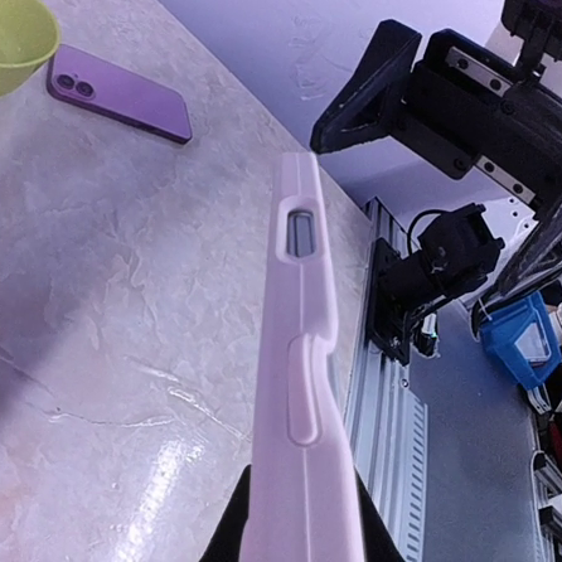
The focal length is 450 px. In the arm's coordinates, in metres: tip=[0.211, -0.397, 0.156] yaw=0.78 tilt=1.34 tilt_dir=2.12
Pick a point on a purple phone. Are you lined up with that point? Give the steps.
Purple phone: at (82, 80)
Where the gripper would land if it went straight down: (80, 529)
Error right in the image ≈ -0.113 m
Error up in the image ≈ 0.306 m
Image right, in the arm's axes = (cos(yaw), sin(yaw)) = (cos(0.78), sin(0.78)) = (0.711, 0.703)
Image up, in the arm's axes = (-sin(yaw), cos(yaw)) = (-0.703, 0.711)
Move = error right × image right + error up × image up = -0.113 × (0.711, 0.703) + 0.306 × (-0.703, 0.711) = (-0.295, 0.138) m
Target = tip + move = (0.211, -0.397) + (-0.295, 0.138) = (-0.084, -0.259) m
Length of the move = √((-0.295)² + 0.138²) = 0.326 m
Lined up (within 0.02 m)? 0.326 ≥ 0.02, so no
